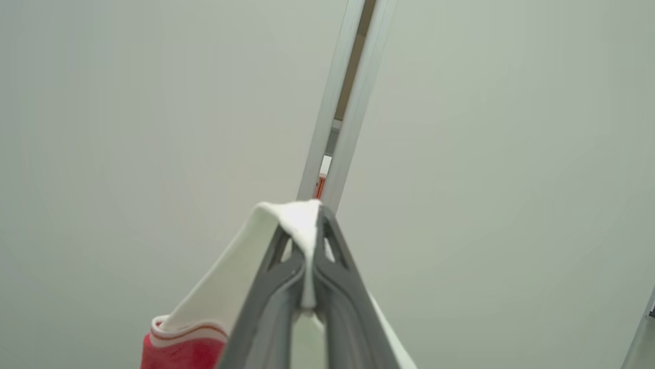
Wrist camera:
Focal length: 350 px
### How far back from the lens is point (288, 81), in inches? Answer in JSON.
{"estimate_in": 25.5}

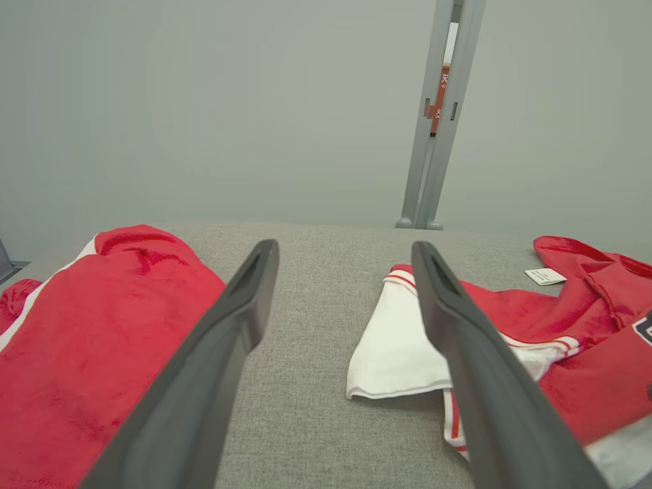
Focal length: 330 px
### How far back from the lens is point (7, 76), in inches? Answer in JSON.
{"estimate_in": 24.3}

